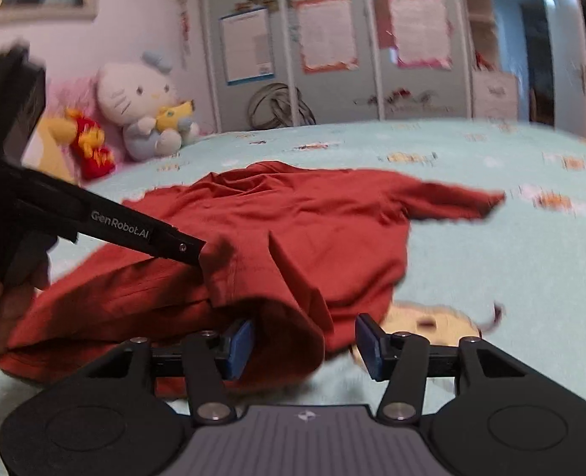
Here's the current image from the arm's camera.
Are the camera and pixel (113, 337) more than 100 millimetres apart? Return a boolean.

True

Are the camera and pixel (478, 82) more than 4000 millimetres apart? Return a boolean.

False

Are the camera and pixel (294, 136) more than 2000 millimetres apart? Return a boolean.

False

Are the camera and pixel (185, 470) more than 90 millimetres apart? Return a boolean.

False

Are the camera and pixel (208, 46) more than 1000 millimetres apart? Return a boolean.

True

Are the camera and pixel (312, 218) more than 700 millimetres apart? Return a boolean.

False

